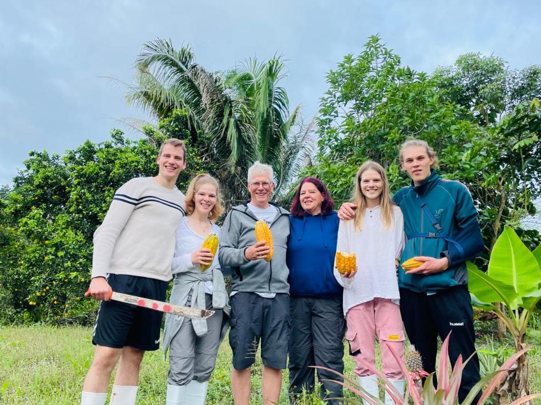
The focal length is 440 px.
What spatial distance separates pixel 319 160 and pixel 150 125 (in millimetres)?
5855

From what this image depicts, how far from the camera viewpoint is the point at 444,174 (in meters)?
7.20

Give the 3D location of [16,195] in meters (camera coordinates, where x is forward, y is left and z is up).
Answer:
(9.91, 5.85, 0.17)

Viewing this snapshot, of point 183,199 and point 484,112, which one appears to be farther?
point 484,112

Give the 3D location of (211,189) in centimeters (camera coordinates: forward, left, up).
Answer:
(339, 46, 10)

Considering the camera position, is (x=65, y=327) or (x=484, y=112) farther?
(x=484, y=112)

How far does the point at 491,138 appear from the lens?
6.65 m

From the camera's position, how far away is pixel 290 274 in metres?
3.49

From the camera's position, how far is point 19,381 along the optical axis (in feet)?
14.5

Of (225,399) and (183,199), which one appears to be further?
(225,399)

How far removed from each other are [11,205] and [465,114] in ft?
40.2

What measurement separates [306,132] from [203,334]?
10.5m

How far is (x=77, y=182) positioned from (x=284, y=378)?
6.75 metres

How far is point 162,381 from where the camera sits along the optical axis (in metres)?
4.89

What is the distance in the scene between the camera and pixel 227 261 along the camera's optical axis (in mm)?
3317

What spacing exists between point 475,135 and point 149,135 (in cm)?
748

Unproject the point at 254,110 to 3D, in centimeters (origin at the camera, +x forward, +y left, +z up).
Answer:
(1225, 44, 257)

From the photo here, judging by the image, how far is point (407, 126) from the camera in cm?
750

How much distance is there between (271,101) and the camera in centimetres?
1215

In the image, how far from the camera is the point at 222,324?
3.30m

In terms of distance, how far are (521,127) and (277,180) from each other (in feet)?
26.8

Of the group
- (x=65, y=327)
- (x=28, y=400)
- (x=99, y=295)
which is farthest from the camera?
(x=65, y=327)

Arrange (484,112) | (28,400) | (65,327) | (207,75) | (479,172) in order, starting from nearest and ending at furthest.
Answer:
(28,400) → (479,172) → (65,327) → (207,75) → (484,112)
